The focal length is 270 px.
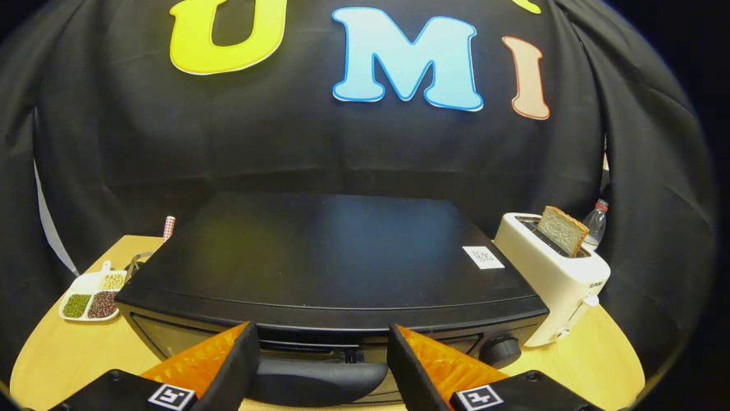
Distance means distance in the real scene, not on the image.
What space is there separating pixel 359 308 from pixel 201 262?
5.02 inches

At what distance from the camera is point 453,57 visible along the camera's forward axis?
57.5 cm

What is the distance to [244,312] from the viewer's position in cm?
13.7

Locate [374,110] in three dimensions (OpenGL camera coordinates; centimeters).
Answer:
(2.8, 25.5, -59.3)

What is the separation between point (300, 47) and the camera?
50.6 centimetres

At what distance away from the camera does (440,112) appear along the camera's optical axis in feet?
2.042

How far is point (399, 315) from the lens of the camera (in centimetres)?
15.3

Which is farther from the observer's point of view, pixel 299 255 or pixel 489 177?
pixel 489 177

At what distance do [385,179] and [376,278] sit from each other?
48.6 centimetres

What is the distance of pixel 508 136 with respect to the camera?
26.75 inches

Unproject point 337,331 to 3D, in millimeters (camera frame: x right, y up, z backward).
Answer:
(-14, -81, -136)

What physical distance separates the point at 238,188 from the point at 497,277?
1.865ft

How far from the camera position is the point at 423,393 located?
0.077m

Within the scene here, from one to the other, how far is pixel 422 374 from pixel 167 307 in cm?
15.6

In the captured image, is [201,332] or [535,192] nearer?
[201,332]

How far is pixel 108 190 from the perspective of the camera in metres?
0.465

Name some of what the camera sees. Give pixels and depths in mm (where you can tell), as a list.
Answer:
- white pop-up toaster [555, 276]: 287 mm
- black toaster oven [323, 259]: 203 mm
- plastic bottle [596, 220]
- round control knob [501, 349]: 165 mm
- dark door handle [316, 381]

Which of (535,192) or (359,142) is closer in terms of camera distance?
(359,142)
